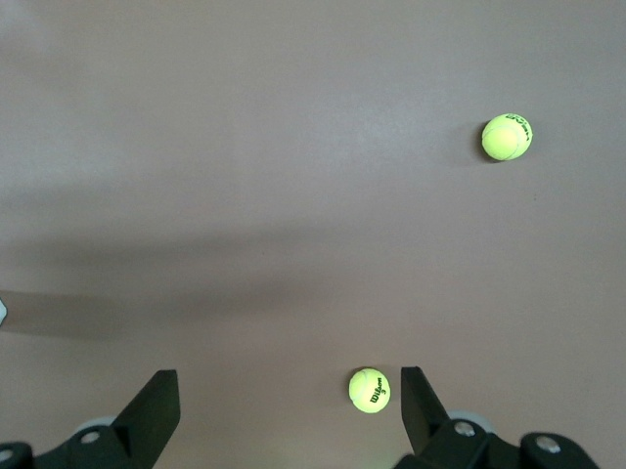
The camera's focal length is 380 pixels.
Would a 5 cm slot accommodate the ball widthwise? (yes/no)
No
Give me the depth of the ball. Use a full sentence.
The distance between the camera and the ball comes out to 59.9 cm.
